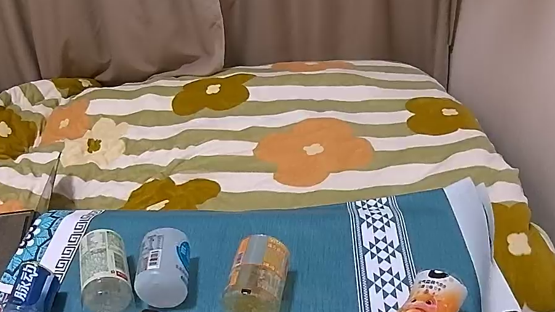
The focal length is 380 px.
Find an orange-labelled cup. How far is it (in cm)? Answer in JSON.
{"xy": [256, 279], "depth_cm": 35.9}
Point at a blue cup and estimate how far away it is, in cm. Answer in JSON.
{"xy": [29, 298], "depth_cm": 32.8}
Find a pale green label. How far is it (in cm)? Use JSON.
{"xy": [103, 272], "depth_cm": 35.6}
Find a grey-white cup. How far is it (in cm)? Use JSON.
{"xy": [163, 266], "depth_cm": 36.8}
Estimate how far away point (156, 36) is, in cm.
126.7
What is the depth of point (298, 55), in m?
1.472
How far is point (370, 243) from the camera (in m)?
0.469
